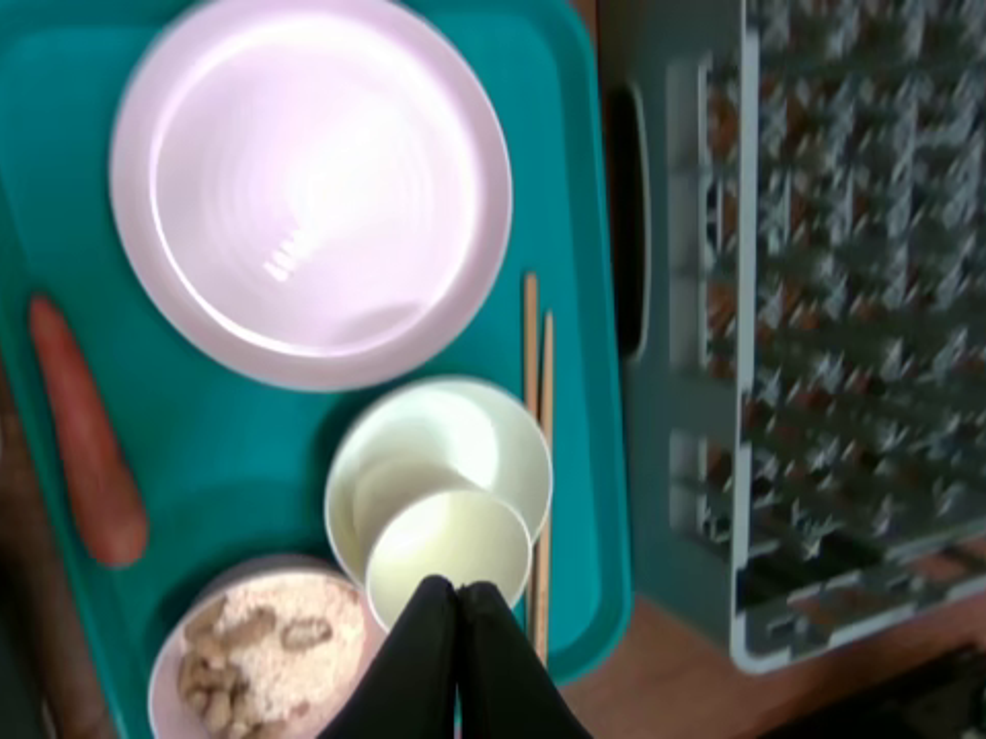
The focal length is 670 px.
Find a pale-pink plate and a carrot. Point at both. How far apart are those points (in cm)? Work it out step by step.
Pale-pink plate: pixel (315, 175), depth ≈ 32.1 cm
Carrot: pixel (99, 485), depth ≈ 29.8 cm
Gap in the image plane ≈ 17.2 cm
Depth gap = 32.1 - 29.8 = 2.3 cm
Total distance = √(gap in the image plane² + depth gap²) = √(17.2² + 2.3²) = 17.4 cm
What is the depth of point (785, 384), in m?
0.440
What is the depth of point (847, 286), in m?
0.439
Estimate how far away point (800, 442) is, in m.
0.446
